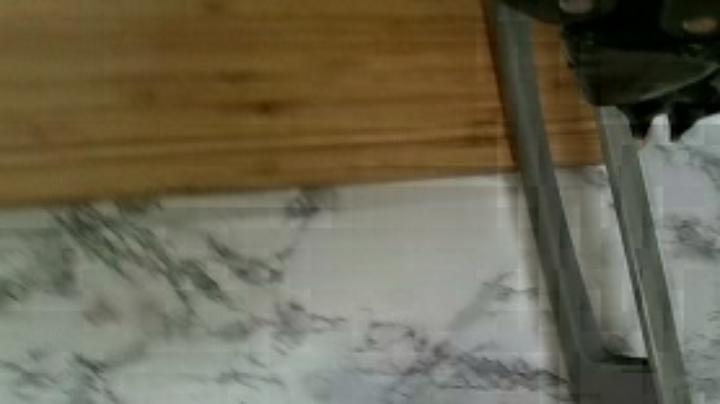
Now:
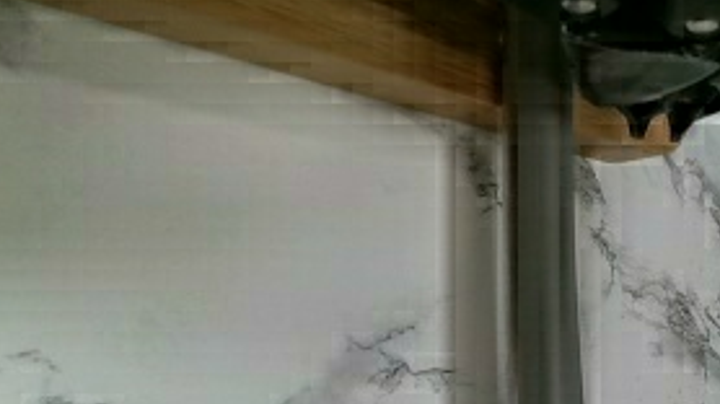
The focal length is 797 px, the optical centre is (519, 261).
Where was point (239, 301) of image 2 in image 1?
[431, 274]
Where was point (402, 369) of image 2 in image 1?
[511, 291]
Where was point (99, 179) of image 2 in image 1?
[369, 240]
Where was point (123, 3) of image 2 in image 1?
[361, 176]
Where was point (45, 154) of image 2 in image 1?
[350, 236]
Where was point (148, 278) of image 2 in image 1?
[395, 272]
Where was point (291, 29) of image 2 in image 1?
[421, 164]
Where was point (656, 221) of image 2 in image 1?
[656, 184]
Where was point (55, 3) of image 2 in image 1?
[340, 182]
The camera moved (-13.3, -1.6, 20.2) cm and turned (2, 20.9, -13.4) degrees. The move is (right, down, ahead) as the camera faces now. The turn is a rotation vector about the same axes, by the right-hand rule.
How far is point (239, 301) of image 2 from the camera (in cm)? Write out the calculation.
Same point in image 1: (431, 274)
Lens distortion: small
With the camera's turn undone = (431, 274) rotated by (-2, -20.9, 13.4) degrees = (108, 245)
Disparity in x = 108 − 239 = -131 px
Pixels from centre = 108 − 519 = -411 px
Depth = (focal length × move right − pixels from centre × move ahead) / disparity = (797 × (-13.3) − (-411) × 20.2) / (-131) = (-10600.1 − (-8302.2)) / (-131) = -2297.9 / (-131) = 17.5 cm
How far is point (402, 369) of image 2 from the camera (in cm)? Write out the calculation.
Same point in image 1: (511, 291)
Lens distortion: small
With the camera's turn undone = (511, 291) rotated by (-2, -20.9, 13.4) degrees = (197, 283)
Disparity in x = 197 − 402 = -205 px
Pixels from centre = 197 − 519 = -322 px
Depth = (focal length × move right − pixels from centre × move ahead) / disparity = (797 × (-13.3) − (-322) × 20.2) / (-205) = (-10600.1 − (-6504.4)) / (-205) = -4095.7 / (-205) = 20.0 cm
